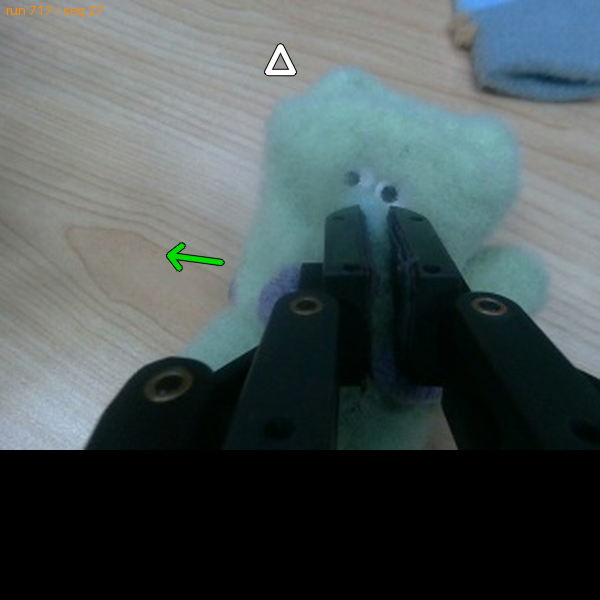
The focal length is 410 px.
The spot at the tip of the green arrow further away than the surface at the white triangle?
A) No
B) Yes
A
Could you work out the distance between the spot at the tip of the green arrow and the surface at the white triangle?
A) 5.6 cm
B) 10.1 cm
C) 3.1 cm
B
